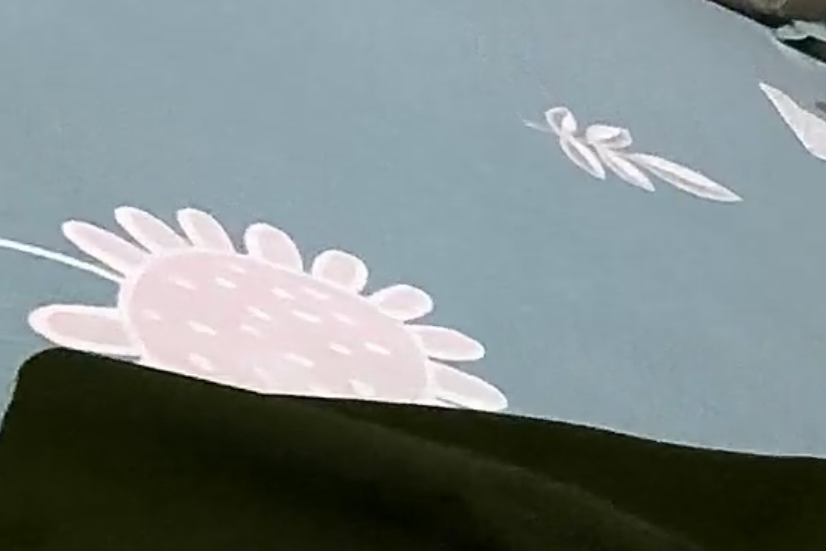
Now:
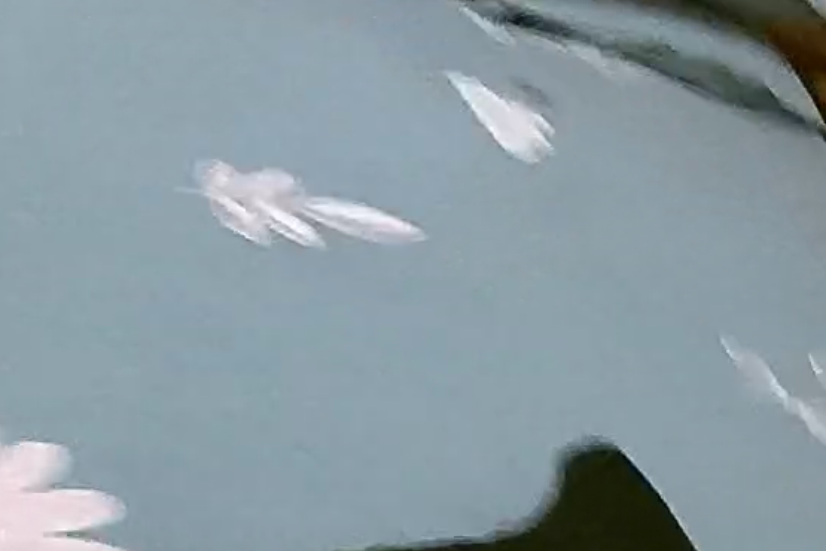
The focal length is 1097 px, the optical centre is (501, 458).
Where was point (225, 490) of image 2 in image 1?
[578, 360]
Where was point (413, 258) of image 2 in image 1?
[734, 217]
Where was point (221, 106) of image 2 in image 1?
[557, 65]
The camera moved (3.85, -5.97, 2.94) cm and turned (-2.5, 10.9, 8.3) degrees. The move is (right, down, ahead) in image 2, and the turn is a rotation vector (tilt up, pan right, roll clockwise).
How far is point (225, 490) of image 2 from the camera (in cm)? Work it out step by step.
Same point in image 1: (578, 360)
Lens distortion: small
With the camera's turn undone = (578, 360) rotated by (2.5, -10.9, -8.3) degrees = (350, 316)
Shift in y = 316 - 490 = -174 px
Pixels from centre = 316 - 458 = -142 px
Depth = (focal length * move down - pixels from centre * move ahead) / shift = (1097 * (-5.97) - (-142) * 2.94) / (-174) = (-6549.09 - (-417.48)) / (-174) = -6131.61 / (-174) = 35.2 cm
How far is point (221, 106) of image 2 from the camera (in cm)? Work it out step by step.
Same point in image 1: (557, 65)
Lens distortion: too large to triangulate
Estimated depth ~ 59.5 cm
